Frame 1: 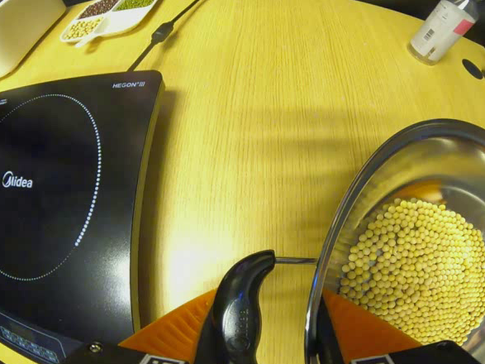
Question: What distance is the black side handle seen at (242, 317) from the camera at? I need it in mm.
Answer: About 107 mm.

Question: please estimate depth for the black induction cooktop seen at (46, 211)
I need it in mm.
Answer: About 181 mm.

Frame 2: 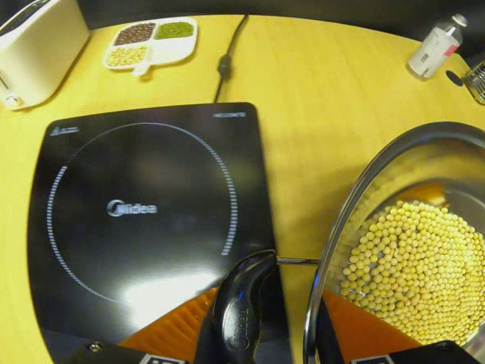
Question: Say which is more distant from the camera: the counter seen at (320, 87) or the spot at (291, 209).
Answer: The counter seen at (320, 87).

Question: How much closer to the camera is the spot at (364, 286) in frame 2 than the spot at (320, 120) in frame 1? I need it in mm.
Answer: 82 mm.

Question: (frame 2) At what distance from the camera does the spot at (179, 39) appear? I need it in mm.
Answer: About 377 mm.

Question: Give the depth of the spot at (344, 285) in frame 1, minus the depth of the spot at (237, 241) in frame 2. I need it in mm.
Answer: -57 mm.

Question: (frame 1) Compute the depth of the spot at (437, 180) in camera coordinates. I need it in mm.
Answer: About 180 mm.

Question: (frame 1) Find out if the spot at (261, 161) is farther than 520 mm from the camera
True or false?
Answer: False.

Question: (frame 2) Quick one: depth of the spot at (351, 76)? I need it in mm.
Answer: About 382 mm.

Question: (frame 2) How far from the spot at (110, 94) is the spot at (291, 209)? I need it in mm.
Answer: About 320 mm.

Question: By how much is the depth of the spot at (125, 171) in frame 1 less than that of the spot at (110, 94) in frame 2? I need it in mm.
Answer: 151 mm.

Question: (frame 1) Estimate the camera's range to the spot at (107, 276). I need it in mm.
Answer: About 168 mm.

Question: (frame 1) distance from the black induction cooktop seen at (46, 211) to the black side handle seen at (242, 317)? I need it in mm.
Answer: About 190 mm.

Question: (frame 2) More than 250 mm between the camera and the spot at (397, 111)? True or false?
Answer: True.

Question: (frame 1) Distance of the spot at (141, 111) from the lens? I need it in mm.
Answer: About 208 mm.

